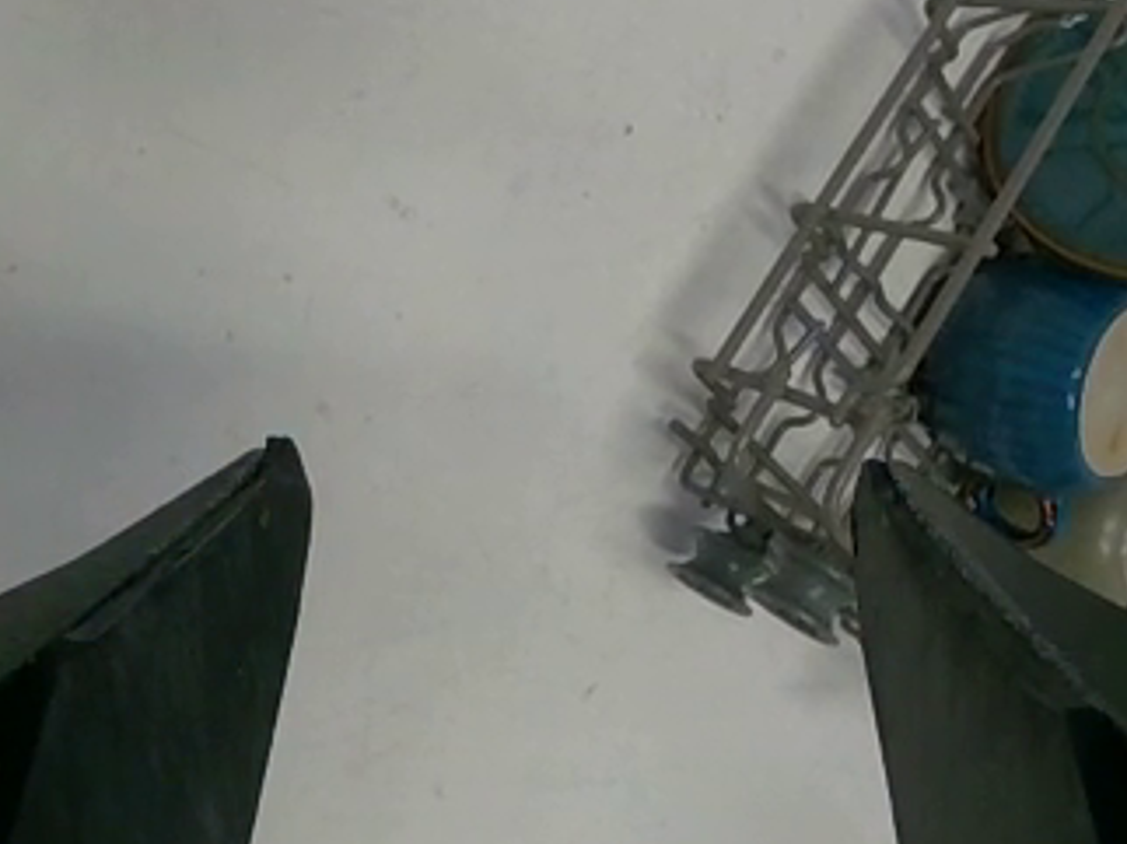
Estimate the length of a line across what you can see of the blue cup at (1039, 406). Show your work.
Real size ≈ 7.3 cm
Edge pixels: (1020, 480), (1075, 273)
Size in the image = sqrt((1075 - 1020)^2 + (480 - 273)^2) = 214 px
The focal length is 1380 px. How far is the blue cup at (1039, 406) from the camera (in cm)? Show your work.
Depth = focal length * real size / size in the image = 1380 * 7.3 / 214 = 47.1 cm
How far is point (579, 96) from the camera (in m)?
0.382
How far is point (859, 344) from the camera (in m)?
0.486
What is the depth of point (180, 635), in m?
0.109
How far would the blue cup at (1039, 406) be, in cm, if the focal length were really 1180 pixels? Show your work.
Depth = focal length * real size / size in the image = 1180 * 7.3 / 214 = 40.3 cm
